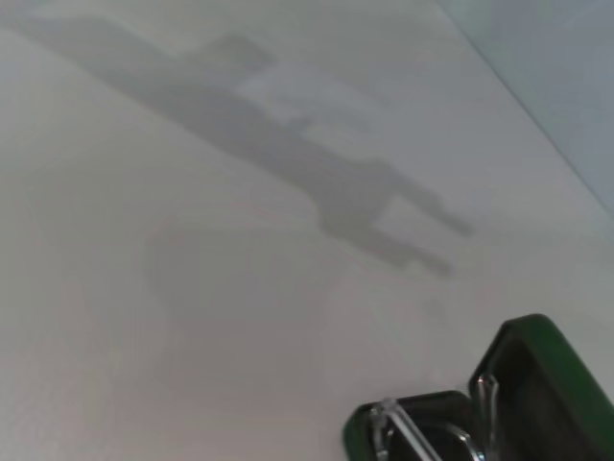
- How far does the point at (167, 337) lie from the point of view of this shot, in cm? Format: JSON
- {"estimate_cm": 26.5}
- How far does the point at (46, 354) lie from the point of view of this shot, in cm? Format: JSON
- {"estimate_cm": 24.0}
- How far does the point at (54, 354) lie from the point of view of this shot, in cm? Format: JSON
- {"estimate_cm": 24.1}
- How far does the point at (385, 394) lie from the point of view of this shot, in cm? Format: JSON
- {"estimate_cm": 28.5}
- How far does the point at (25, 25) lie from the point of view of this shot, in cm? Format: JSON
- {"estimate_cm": 38.7}
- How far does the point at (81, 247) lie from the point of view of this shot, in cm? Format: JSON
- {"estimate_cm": 28.2}
